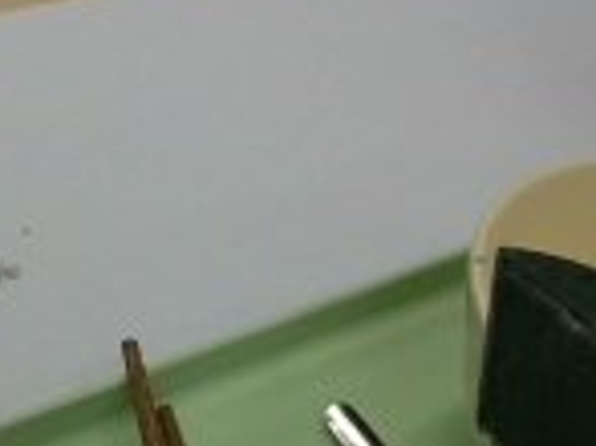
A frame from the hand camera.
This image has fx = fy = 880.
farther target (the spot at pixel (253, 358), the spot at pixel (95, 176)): The spot at pixel (95, 176)
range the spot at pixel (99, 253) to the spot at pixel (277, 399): 8 cm
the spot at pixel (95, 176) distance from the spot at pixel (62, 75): 8 cm
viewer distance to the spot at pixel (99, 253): 29 cm
